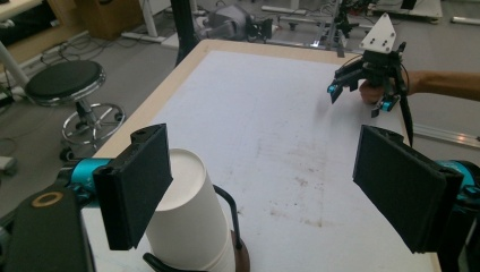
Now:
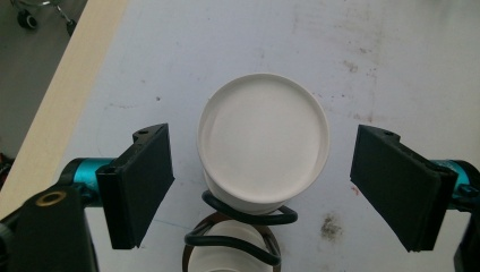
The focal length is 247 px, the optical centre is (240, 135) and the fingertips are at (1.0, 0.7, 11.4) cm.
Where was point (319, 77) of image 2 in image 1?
[275, 189]
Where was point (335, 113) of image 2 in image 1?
[288, 219]
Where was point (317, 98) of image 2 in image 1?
[272, 205]
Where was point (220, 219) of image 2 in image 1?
out of view
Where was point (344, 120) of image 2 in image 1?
[296, 225]
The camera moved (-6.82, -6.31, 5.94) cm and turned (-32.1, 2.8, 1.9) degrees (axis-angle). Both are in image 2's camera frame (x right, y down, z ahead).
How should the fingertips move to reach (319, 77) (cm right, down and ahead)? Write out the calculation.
Match in image 1: (275, 189)
Lens distortion: small
Corrected for the turn = (275, 189) rotated by (32.1, -2.8, -1.9) degrees = (263, 45)
Shift in x = 263 − 319 = -56 px
Pixels from centre = 263 − 240 = 23 px
Depth = (focal length × move right − pixels from centre × move ahead) / shift = (247 × (-6.82) − 23 × 5.94) / (-56) = (-1684.54 − 136.62) / (-56) = -1821.16 / (-56) = 32.5 cm
Right of the camera = (x − centre x) × depth / focal length = (319 − 240) × 32.5 / 247 = 10.4 cm
Down from the camera = (y − centre y) × depth / focal length = (77 − 135) × 32.5 / 247 = -7.6 cm
Offset = (right, down, depth) − fingertips = (10.4, -7.6, 32.5) − (1.0, 0.7, 11.4) = (9.4, -8.3, 21.1) cm
Between the fingers? no
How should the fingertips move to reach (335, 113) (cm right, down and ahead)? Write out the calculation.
Match in image 1: (288, 219)
Lens distortion: small
Corrected for the turn = (288, 219) rotated by (32.1, -2.8, -1.9) degrees = (275, 75)
Shift in x = 275 − 335 = -60 px
Pixels from centre = 275 − 240 = 35 px
Depth = (focal length × move right − pixels from centre × move ahead) / shift = (247 × (-6.82) − 35 × 5.94) / (-60) = (-1684.54 − 207.9) / (-60) = -1892.44 / (-60) = 31.5 cm
Right of the camera = (x − centre x) × depth / focal length = (335 − 240) × 31.5 / 247 = 12.1 cm
Down from the camera = (y − centre y) × depth / focal length = (113 − 135) × 31.5 / 247 = -2.8 cm
Offset = (right, down, depth) − fingertips = (12.1, -2.8, 31.5) − (1.0, 0.7, 11.4) = (11.1, -3.5, 20.1) cm
Between the fingers? no
